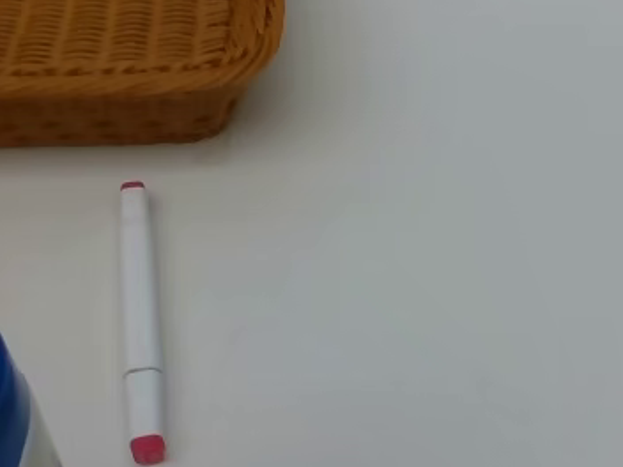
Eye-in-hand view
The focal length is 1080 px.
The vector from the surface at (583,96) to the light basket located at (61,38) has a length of 28.8 cm.
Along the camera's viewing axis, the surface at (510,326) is 46.0 cm out.
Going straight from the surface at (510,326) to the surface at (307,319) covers 8.8 cm.
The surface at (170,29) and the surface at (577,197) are 25.0 cm apart.
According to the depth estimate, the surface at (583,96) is 56.3 cm from the camera.
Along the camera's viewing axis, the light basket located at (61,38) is 60.9 cm out.
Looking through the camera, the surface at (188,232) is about 50.4 cm away.
